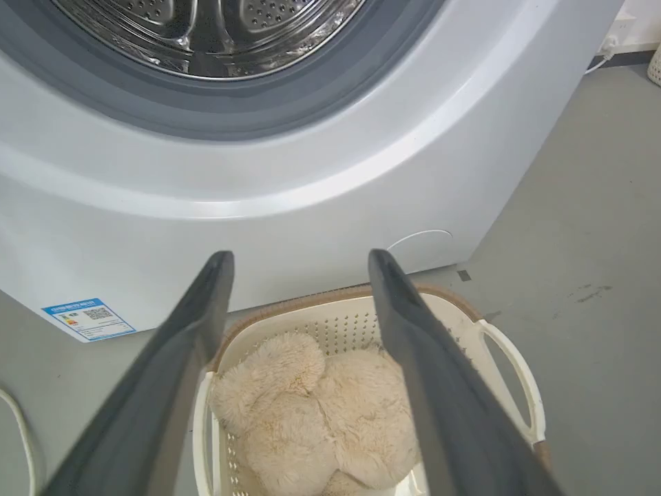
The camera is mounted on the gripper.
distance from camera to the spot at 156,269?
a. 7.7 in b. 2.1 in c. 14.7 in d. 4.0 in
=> c. 14.7 in
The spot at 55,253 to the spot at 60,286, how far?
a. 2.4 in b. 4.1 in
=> a. 2.4 in
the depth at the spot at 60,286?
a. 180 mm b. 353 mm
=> b. 353 mm
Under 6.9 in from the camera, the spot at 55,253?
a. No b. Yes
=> a. No
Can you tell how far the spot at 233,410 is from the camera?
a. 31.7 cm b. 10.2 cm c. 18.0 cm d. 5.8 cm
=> a. 31.7 cm
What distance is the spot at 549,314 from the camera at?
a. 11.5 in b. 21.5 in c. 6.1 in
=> b. 21.5 in
